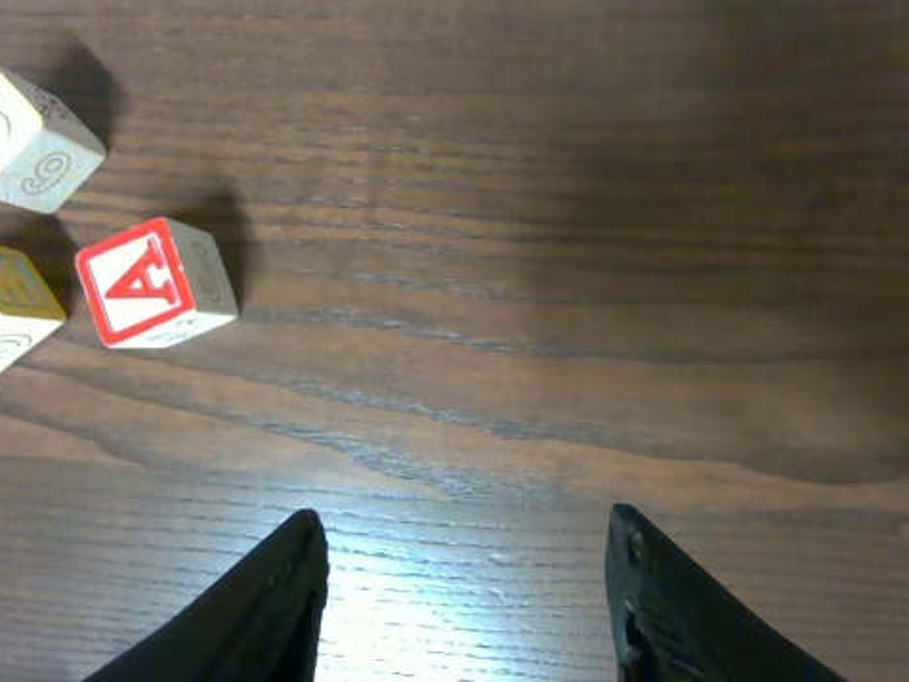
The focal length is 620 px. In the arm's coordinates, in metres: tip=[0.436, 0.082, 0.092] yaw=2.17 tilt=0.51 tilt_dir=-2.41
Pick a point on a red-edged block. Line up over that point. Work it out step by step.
Red-edged block: at (151, 274)
Where the gripper would land: (478, 469)
Gap right in the image ≈ -0.091 m
Gap up in the image ≈ 0.058 m
Image right, in the arm's axes = (cos(yaw), sin(yaw)) = (cos(2.17), sin(2.17)) = (-0.564, 0.826)
Image up, in the arm's axes = (-sin(yaw), cos(yaw)) = (-0.826, -0.564)
Move = gap right * image right + gap up * image up = -0.091 * (-0.564, 0.826) + 0.058 * (-0.826, -0.564) = (0.003, -0.108) m
Target = tip + move = (0.436, 0.082) + (0.003, -0.108) = (0.439, -0.026) m
Length of the move = sqrt(0.003^2 + (-0.108)^2) = 0.108 m
Lined up already (within 0.02 m)? 0.108 >= 0.02, so no
